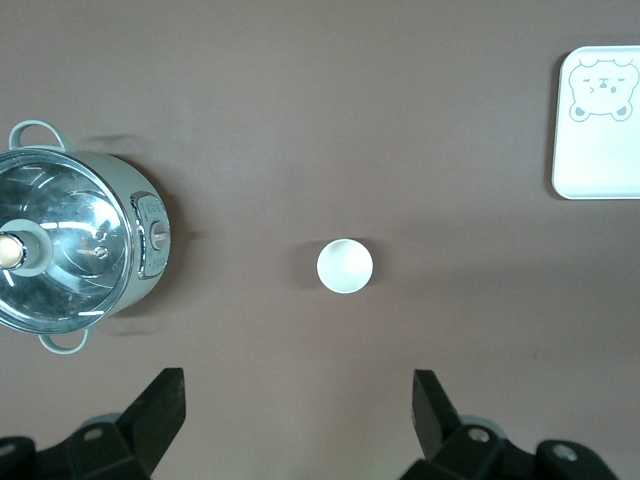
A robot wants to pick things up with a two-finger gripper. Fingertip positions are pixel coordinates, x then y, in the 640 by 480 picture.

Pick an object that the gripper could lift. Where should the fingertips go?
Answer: [[316, 268], [373, 259]]

